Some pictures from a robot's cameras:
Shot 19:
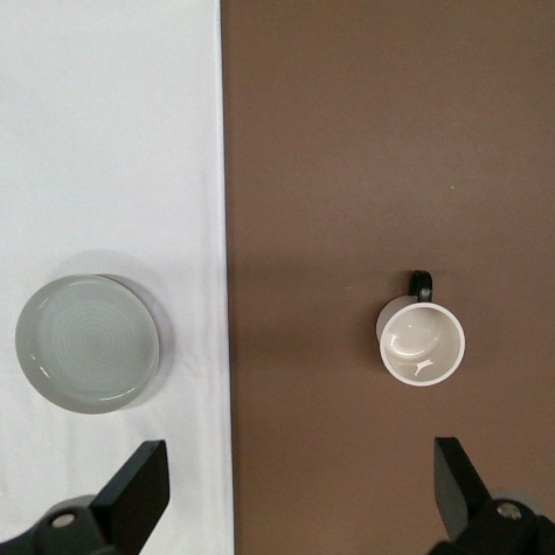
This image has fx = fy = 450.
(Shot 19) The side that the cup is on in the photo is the right.
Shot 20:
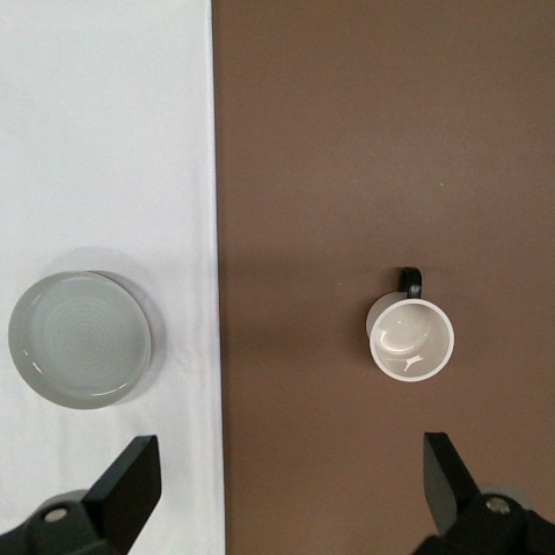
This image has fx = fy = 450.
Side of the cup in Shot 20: right.
